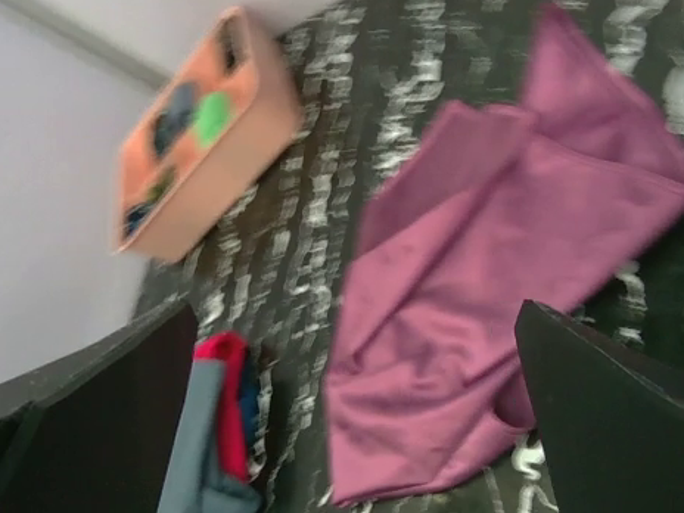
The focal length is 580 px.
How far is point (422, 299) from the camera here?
0.458 m

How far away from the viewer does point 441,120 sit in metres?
0.512

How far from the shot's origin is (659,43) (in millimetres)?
383

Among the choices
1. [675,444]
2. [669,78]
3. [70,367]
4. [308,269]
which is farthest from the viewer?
[308,269]

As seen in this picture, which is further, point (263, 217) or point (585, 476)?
point (263, 217)

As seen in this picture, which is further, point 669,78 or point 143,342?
point 669,78

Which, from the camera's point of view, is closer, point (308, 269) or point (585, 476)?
point (585, 476)

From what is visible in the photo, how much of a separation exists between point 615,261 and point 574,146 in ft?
0.350

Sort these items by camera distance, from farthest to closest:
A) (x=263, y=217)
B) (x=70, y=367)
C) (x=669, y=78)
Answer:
(x=263, y=217) → (x=669, y=78) → (x=70, y=367)

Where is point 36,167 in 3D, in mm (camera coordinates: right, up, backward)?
(-448, 131, -848)

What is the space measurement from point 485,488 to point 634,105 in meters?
0.273

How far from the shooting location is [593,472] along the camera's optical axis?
100 millimetres

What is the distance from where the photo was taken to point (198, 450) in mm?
522

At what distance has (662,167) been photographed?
353mm

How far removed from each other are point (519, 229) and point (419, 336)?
11.2cm

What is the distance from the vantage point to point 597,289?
0.358 metres

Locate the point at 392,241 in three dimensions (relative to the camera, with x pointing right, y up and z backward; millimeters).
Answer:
(42, 13, -470)

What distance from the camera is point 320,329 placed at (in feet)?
1.777

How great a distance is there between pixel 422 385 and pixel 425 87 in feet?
0.946

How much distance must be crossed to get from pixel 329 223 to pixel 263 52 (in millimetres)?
275

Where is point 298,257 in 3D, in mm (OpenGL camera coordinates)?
(-45, 0, -607)

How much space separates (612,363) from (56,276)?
34.96 inches

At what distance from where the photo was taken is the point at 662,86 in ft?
1.221
